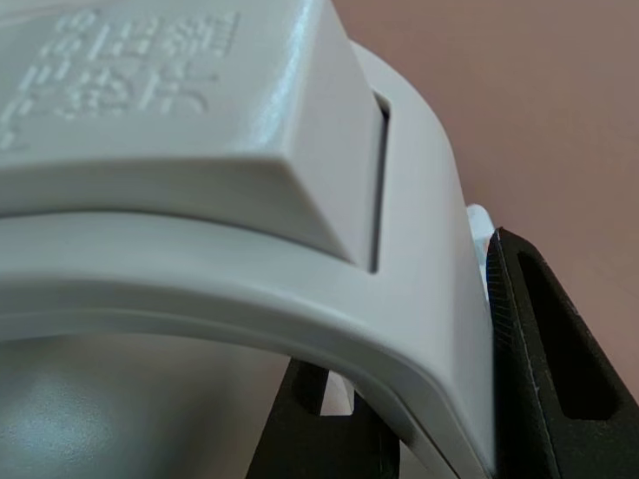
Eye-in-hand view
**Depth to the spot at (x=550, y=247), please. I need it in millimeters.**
388

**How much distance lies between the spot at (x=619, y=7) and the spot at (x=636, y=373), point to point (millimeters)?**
293

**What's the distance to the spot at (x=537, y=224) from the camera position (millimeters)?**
383

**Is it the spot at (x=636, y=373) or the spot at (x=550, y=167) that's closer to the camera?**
spot at (x=550, y=167)

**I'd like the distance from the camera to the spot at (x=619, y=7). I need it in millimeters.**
272

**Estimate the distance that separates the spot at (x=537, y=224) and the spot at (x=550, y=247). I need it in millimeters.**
21

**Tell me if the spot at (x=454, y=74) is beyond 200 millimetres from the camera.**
Yes.

